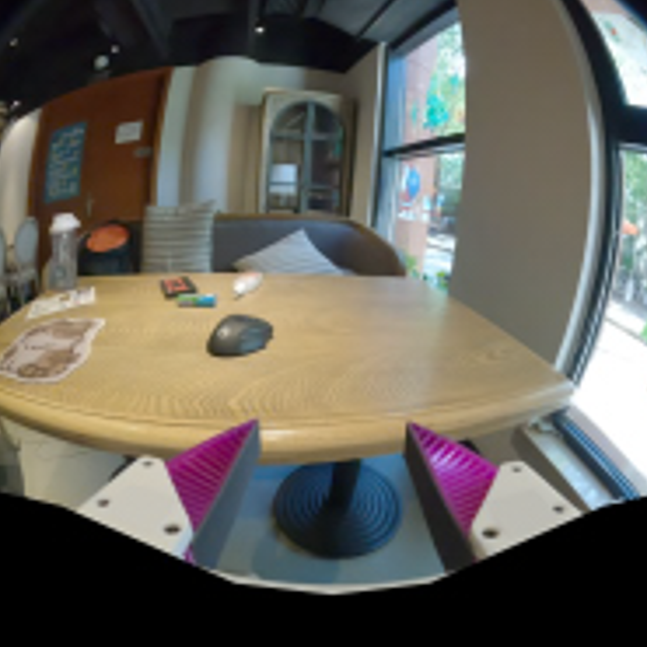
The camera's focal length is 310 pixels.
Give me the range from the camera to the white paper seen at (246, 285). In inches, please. 27.7in
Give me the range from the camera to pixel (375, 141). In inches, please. 83.6in
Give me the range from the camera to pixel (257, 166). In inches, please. 102.7in
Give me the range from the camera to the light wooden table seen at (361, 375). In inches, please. 16.5in
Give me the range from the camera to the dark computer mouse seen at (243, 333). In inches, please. 17.6in
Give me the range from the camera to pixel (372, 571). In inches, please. 28.1in
